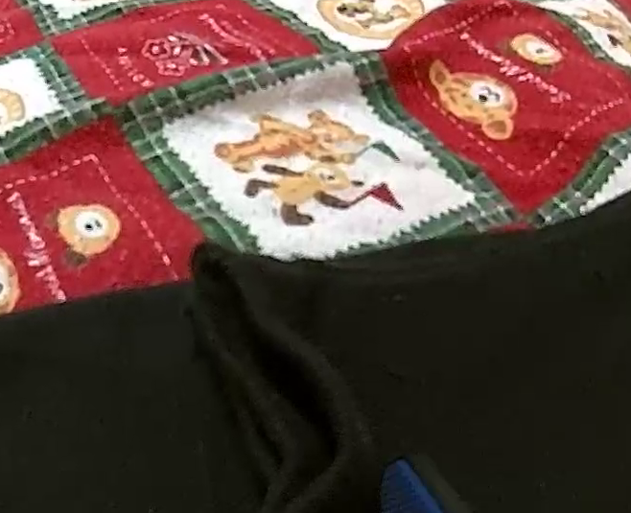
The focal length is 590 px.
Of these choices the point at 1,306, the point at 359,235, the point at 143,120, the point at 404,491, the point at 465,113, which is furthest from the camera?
the point at 465,113

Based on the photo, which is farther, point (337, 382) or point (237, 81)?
point (237, 81)

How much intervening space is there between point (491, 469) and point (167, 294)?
0.271 ft

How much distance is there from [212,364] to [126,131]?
0.101 meters

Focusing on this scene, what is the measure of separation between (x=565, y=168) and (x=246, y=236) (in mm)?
112

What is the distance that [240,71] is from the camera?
19.7cm

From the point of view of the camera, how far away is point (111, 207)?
0.552 ft

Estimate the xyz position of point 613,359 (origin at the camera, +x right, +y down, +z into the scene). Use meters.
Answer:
(0.074, 0.022, 0.128)

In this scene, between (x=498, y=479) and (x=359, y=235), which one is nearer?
(x=498, y=479)

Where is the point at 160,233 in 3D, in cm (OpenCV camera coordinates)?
(-4.3, -0.7, 16.1)

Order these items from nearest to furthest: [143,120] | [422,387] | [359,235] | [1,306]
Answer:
1. [422,387]
2. [1,306]
3. [359,235]
4. [143,120]

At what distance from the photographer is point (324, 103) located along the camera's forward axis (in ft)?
0.672

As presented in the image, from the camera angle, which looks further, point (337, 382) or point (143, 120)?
point (143, 120)

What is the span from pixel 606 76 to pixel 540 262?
119 mm

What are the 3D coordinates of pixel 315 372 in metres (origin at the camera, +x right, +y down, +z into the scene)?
(0.000, 0.022, 0.112)

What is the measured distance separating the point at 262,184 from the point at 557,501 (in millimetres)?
120

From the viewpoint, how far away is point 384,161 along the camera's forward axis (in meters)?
0.189

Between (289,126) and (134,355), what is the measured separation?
0.341 ft

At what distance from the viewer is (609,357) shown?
128mm

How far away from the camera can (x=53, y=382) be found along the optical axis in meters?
0.114

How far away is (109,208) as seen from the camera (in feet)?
0.548

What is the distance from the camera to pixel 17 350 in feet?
0.383

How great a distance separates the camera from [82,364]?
0.386 ft
